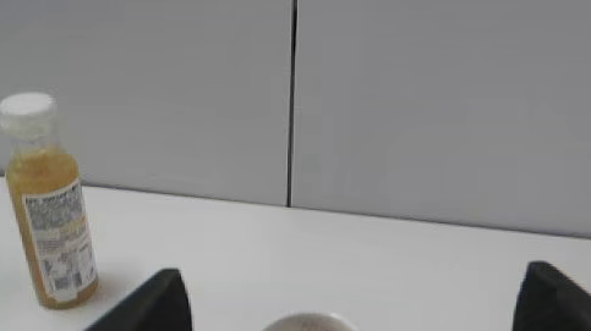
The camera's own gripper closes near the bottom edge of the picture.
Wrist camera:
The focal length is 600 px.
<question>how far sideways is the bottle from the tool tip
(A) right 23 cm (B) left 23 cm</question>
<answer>(B)</answer>
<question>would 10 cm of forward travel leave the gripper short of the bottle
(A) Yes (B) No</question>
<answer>(A)</answer>
